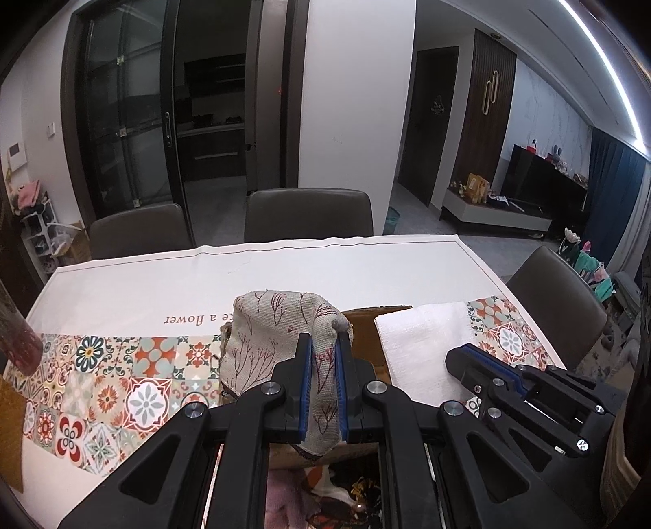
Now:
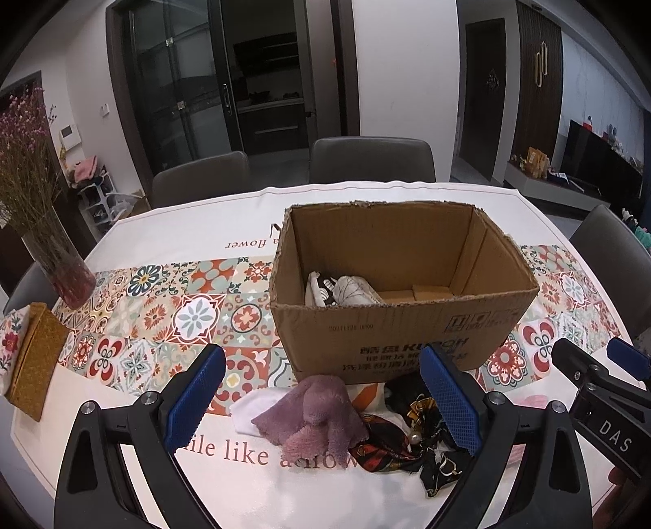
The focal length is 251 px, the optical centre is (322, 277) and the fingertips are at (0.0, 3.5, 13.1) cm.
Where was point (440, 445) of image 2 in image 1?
[383, 511]
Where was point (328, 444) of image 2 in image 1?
[288, 522]
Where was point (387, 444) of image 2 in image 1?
[337, 515]
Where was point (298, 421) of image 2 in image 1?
[263, 510]
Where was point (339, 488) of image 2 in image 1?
out of view
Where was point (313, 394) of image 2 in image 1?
[270, 488]
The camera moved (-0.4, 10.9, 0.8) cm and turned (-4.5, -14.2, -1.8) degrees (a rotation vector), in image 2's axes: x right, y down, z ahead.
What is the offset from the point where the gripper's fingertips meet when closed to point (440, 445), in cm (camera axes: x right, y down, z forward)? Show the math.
Same point in image 1: (383, 511)
Lens distortion: too large to triangulate
Depth ≈ 19.6 cm
Right of the camera ≈ 12.3 cm
Down from the camera ≈ 17.5 cm
From the fingertips = (right, down, depth) − fingertips = (12.3, 17.5, 19.6) − (0.0, 3.5, 13.1) = (12.3, 14.0, 6.5) cm
Between the fingers? no
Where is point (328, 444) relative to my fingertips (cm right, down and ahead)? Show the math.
Same point in image 1: (288, 522)
Lens distortion: too large to triangulate
Depth ≈ 20.8 cm
Right of the camera ≈ 0.6 cm
Down from the camera ≈ 16.6 cm
From the fingertips = (right, down, depth) − fingertips = (0.6, 16.6, 20.8) − (0.0, 3.5, 13.1) = (0.6, 13.1, 7.7) cm
Between the fingers? no
